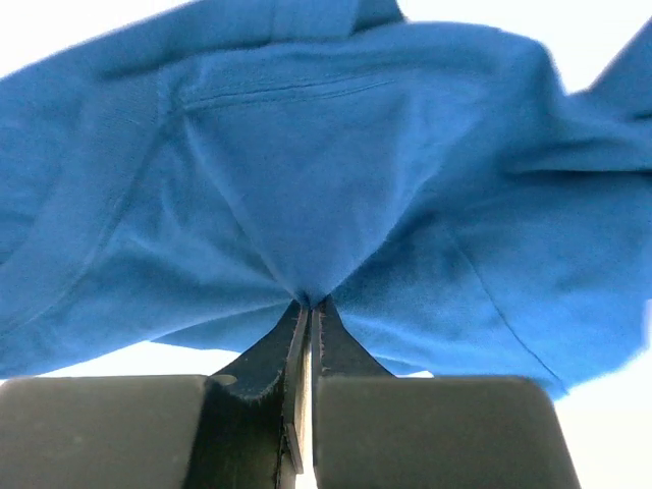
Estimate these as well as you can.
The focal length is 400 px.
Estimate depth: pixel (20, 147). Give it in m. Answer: About 0.151 meters
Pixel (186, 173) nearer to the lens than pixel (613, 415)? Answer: Yes
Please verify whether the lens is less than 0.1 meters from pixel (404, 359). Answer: No
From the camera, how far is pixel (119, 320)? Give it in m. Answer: About 0.180 meters
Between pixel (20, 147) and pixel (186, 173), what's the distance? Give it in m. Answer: About 0.062 meters
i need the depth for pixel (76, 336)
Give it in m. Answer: About 0.183 meters
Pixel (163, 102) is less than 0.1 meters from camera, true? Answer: No
